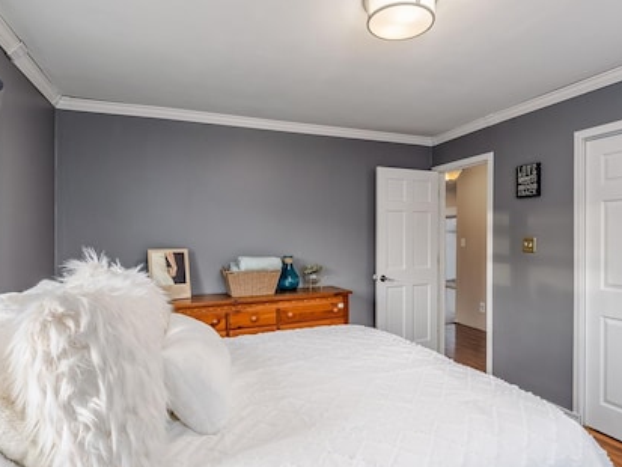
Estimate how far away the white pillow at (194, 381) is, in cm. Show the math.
Edge pixels: (195, 318), (202, 434)
Physical size ≈ 35.9 cm
Size in the image = √((202 − 195)² + (434 − 318)²) = 116 px
Focal length ≈ 400 px
Depth = focal length × physical size / size in the image = 400 × 35.9 / 116 = 123.8 cm
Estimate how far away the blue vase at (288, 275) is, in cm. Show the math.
Edge pixels: (291, 255), (286, 292)
Physical size ≈ 32.9 cm
Size in the image = √((291 − 286)² + (292 − 255)²) = 37 px
Depth = focal length × physical size / size in the image = 400 × 32.9 / 37 = 355.7 cm
